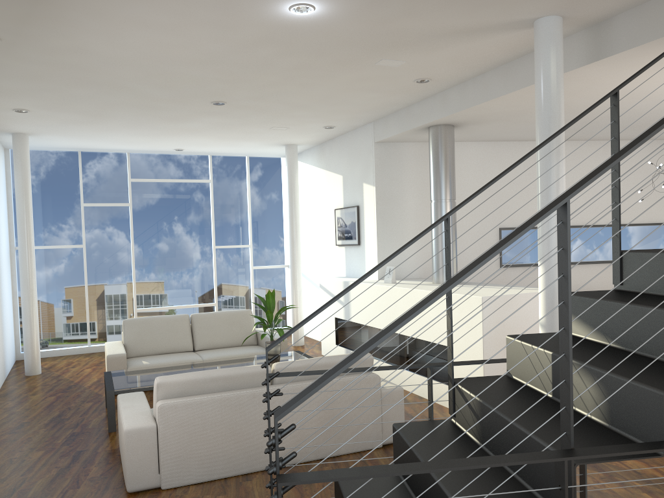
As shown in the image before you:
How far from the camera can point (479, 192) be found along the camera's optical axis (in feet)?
7.51

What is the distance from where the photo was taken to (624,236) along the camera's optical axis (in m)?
6.16

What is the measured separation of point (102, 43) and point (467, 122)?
290 centimetres

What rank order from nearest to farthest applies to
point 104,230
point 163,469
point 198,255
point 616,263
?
point 616,263 < point 163,469 < point 104,230 < point 198,255

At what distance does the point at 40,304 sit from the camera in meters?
6.70

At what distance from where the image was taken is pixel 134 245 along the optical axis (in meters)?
7.11

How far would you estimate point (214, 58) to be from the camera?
11.7 feet

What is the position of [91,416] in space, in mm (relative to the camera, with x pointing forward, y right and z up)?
(4268, -1784, -1133)

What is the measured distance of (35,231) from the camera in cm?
667

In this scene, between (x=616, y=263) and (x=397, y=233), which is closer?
(x=616, y=263)

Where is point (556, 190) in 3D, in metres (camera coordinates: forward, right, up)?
(3.10, 1.21, 0.40)

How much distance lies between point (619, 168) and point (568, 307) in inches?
48.0

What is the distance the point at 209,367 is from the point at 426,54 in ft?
9.15

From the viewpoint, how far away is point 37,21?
9.57ft

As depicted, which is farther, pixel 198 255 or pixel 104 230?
pixel 198 255

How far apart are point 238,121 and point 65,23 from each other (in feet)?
8.36

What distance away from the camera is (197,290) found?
744 centimetres

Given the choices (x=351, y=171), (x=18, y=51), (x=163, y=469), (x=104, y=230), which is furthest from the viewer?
(x=104, y=230)

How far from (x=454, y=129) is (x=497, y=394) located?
3.32 meters

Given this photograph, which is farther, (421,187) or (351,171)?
(351,171)

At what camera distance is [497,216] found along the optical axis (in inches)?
231

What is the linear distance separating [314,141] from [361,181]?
1029mm

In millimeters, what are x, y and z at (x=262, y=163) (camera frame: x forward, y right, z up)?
(7766, -933, 1355)
